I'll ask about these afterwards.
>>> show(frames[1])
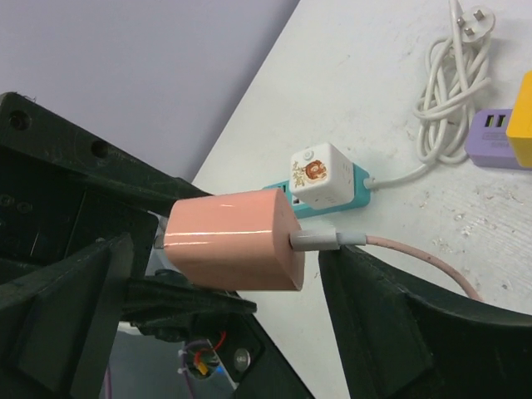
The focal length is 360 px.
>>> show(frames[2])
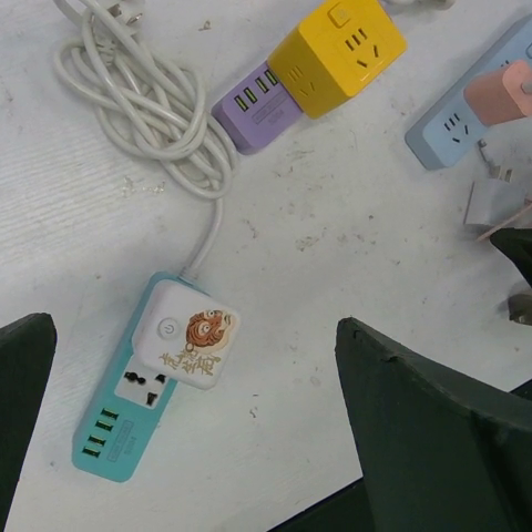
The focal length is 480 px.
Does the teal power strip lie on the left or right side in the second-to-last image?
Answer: right
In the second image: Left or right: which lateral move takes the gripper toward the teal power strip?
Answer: left
